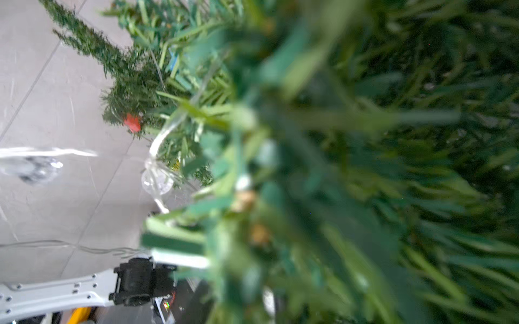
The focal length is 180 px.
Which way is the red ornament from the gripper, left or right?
left
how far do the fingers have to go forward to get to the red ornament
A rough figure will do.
267 millimetres
